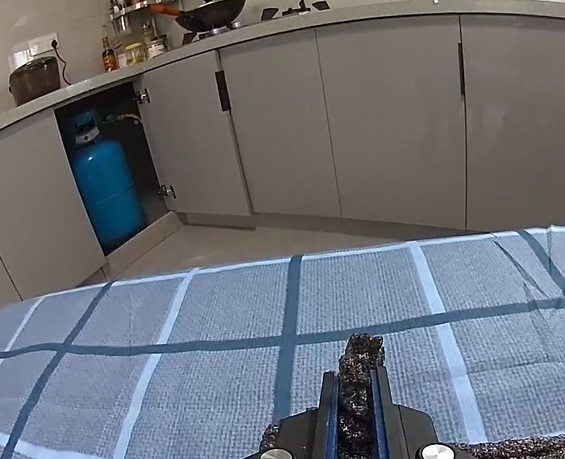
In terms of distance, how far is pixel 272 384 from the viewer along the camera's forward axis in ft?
0.755

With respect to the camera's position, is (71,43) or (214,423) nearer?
(214,423)

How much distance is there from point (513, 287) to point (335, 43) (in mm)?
1017

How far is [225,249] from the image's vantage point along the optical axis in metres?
1.537

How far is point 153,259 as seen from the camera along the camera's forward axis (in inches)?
63.88

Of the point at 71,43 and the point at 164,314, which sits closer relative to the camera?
the point at 164,314

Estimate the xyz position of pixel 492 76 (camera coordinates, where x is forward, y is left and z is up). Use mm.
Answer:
(884, -526, 421)

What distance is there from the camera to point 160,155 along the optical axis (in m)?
1.680

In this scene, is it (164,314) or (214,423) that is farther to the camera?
(164,314)

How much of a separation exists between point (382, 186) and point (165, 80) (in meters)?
0.949

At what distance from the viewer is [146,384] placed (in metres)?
0.254

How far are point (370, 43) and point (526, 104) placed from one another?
46.0 centimetres

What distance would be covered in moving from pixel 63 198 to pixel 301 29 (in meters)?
0.996

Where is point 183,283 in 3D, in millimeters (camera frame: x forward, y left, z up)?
(363, 94, -48)

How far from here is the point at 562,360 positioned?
0.182m

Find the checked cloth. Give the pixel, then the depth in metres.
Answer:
(161,375), 0.259 metres

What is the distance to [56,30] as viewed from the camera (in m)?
1.610

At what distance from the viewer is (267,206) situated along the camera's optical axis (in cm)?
151.1
